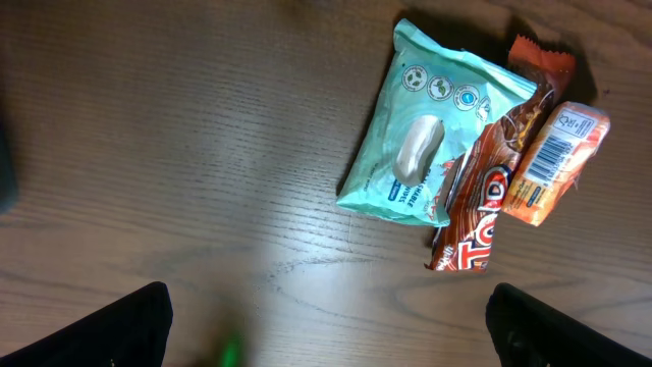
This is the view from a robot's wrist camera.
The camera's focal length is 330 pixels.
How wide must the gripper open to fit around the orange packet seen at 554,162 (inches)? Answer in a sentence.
The breadth of the orange packet seen at 554,162 is about 1.4 inches.
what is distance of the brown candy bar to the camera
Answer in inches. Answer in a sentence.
Judging by eye, the brown candy bar is 8.7 inches from the camera.
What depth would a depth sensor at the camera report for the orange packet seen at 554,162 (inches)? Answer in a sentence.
The picture puts the orange packet seen at 554,162 at a depth of 8.1 inches.
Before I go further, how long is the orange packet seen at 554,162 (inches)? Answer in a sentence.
The true length of the orange packet seen at 554,162, not its pixel size, is 3.1 inches.
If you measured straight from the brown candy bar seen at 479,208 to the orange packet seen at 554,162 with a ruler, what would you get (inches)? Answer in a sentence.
A straight line from the brown candy bar to the orange packet seen at 554,162 would be 2.1 inches long.
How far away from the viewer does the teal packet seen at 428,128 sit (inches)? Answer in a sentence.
The camera is separated from the teal packet seen at 428,128 by 7.4 inches.
